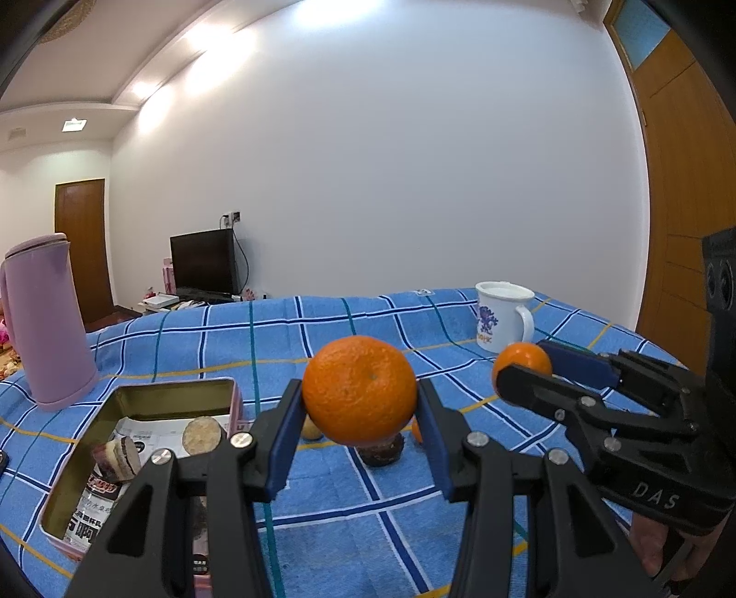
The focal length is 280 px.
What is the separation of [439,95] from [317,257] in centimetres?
111.4

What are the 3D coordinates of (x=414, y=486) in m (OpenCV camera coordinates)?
(0.041, 0.129, 0.180)

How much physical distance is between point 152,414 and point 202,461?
248 millimetres

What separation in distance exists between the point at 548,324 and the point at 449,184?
98.0 centimetres

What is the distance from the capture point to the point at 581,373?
0.396 feet

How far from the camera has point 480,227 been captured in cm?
117.3

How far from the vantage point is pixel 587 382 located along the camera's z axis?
118mm

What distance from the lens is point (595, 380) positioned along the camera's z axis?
11.4 centimetres

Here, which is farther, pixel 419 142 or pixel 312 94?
pixel 312 94

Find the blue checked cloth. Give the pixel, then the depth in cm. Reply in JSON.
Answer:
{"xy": [322, 497], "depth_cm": 17.2}

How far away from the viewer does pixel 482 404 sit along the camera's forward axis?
0.273 meters

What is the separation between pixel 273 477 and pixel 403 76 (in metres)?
1.650

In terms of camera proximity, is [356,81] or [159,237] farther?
[159,237]

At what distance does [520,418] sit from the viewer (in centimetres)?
24.0

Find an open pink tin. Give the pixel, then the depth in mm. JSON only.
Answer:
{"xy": [138, 442], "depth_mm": 192}

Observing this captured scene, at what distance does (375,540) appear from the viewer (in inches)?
5.36

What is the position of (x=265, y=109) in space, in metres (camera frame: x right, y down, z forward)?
(-0.614, -1.336, 1.395)

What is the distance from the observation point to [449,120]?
1.070m

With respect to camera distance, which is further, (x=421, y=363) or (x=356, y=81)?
(x=356, y=81)

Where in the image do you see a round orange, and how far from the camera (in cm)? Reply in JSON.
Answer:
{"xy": [360, 390], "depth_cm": 9.6}
